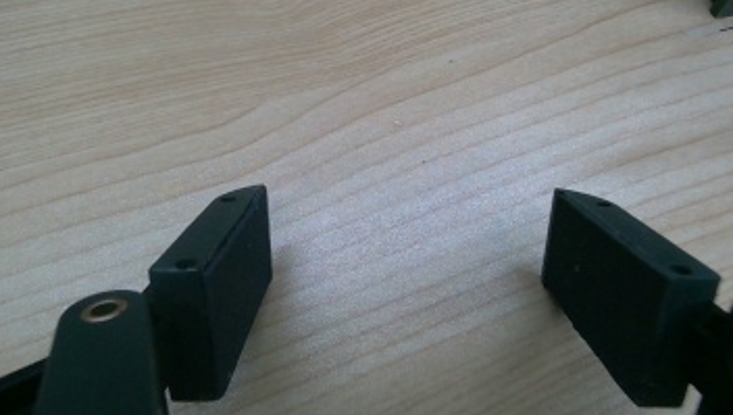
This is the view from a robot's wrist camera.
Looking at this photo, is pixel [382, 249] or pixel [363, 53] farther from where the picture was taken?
pixel [363, 53]
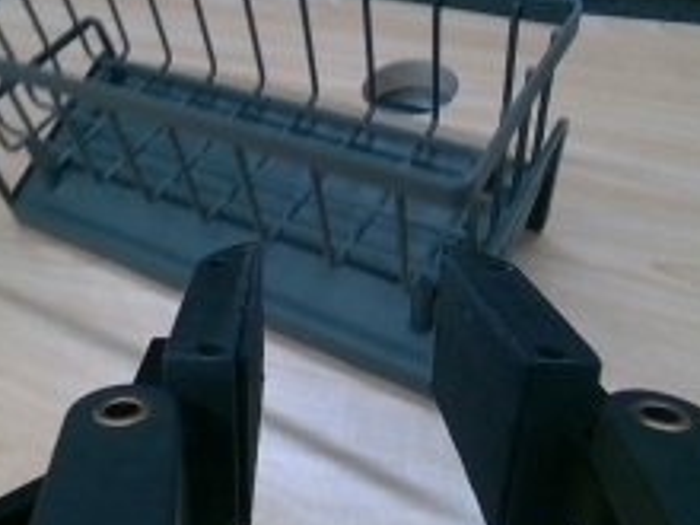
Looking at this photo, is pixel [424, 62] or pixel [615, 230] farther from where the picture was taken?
pixel [424, 62]
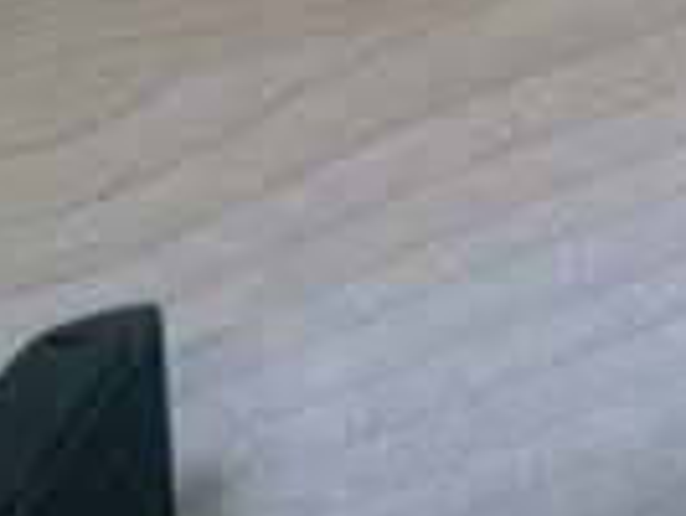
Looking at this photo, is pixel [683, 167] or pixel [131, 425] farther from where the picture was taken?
pixel [683, 167]
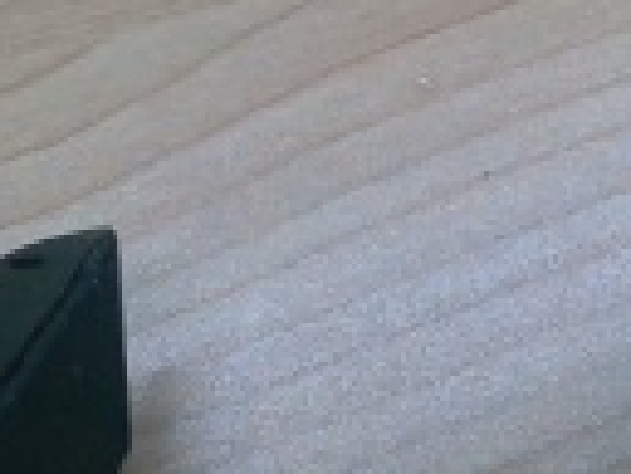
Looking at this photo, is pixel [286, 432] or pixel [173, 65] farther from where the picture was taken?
pixel [173, 65]
